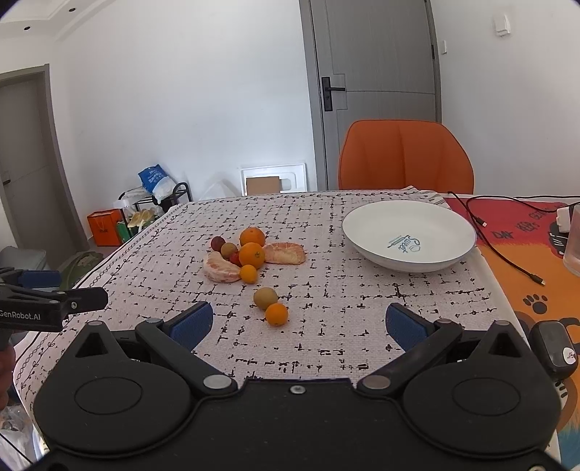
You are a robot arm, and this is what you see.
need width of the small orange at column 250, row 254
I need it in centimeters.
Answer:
3.8 centimeters.
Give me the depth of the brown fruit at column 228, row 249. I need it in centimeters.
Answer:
41.0 centimeters.
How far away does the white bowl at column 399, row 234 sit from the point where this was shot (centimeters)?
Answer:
42.0 centimeters.
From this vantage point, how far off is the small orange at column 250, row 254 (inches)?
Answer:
14.6 inches.
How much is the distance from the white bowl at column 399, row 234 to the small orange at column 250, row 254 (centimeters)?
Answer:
23.8 centimeters.
